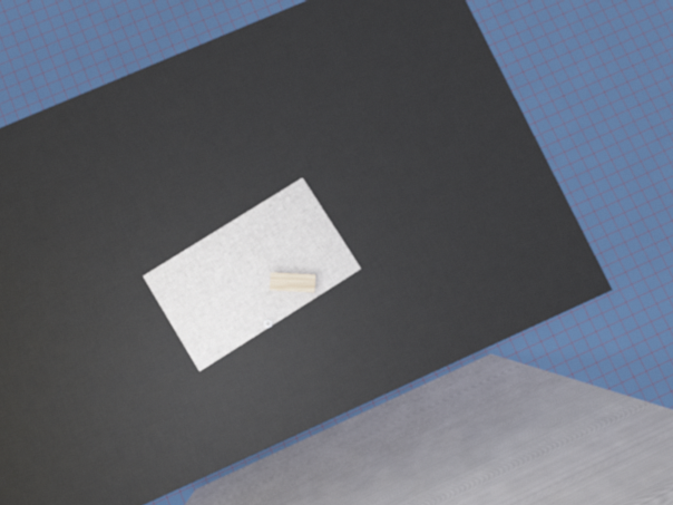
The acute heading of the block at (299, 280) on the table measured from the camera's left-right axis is 3 degrees.
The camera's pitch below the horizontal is 83 degrees.
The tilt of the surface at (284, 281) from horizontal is 0 degrees.
